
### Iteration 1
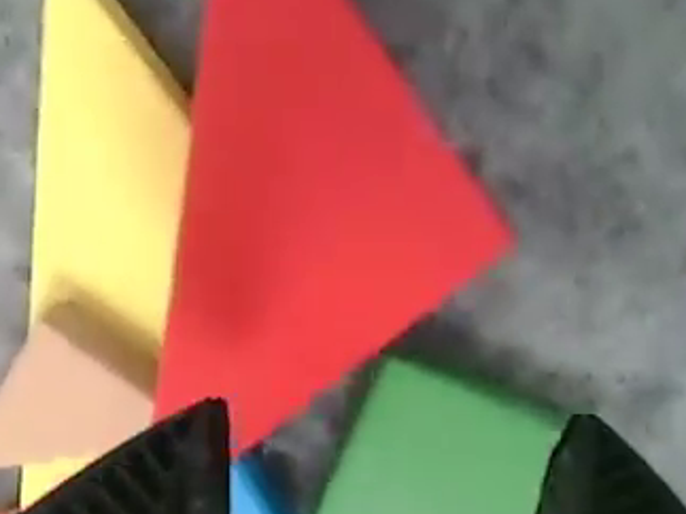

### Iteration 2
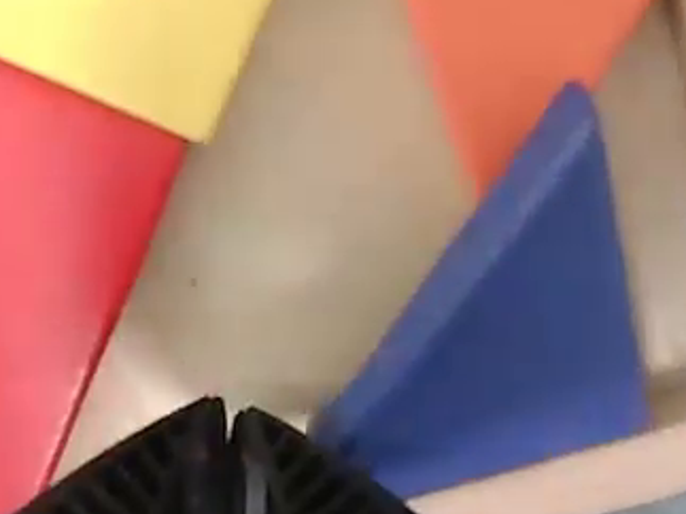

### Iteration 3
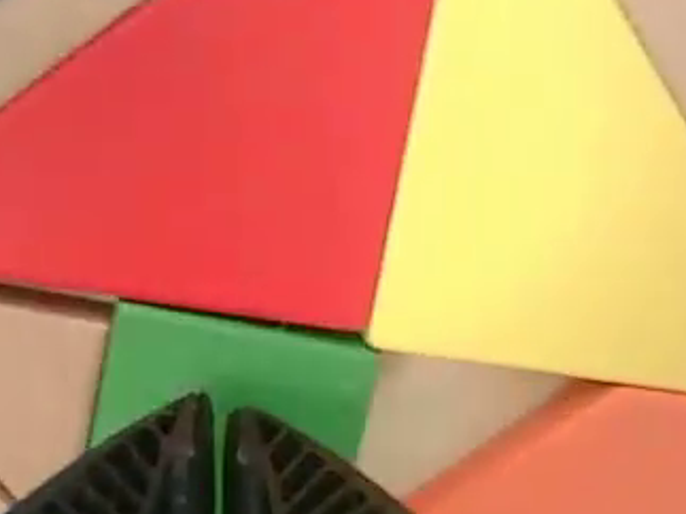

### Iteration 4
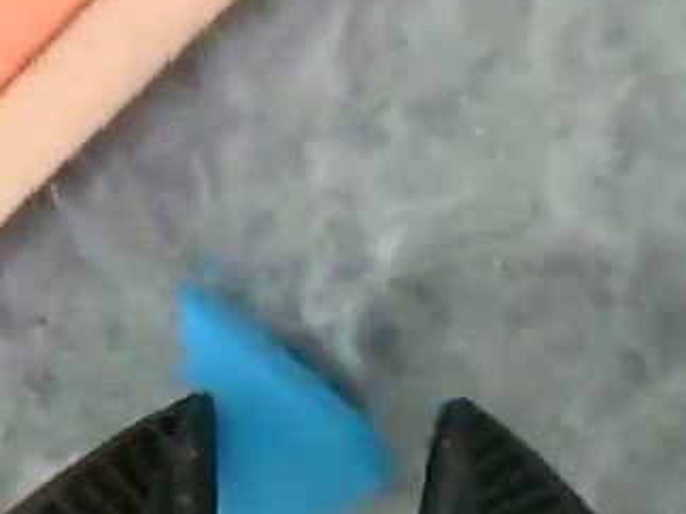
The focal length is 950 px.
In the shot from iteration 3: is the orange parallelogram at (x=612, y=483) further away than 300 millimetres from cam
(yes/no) no
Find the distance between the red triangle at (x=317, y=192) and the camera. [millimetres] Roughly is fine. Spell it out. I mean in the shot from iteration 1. one hundred thirty-nine millimetres
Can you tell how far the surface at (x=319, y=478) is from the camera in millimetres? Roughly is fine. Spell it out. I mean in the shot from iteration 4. one hundred twenty-one millimetres
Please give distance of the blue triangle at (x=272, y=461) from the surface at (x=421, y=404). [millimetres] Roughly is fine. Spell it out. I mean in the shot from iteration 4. twenty-two millimetres
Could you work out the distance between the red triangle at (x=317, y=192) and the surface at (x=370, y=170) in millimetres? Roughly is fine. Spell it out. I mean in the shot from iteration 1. eight millimetres
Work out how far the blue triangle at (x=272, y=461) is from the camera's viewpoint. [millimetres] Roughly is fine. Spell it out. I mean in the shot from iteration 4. one hundred twenty millimetres
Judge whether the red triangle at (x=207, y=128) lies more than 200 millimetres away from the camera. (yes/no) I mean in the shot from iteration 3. no
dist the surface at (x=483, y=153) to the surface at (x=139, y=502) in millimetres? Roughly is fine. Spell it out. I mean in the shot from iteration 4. fifty-seven millimetres
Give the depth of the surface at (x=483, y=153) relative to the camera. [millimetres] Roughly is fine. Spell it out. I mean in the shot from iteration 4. one hundred seventeen millimetres
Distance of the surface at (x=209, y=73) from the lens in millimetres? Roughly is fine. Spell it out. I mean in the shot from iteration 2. one hundred millimetres
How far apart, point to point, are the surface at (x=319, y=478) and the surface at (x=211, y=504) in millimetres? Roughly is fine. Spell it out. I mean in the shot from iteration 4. fourteen millimetres
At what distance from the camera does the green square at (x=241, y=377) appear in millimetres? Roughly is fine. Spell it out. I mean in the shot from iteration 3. one hundred twenty-three millimetres
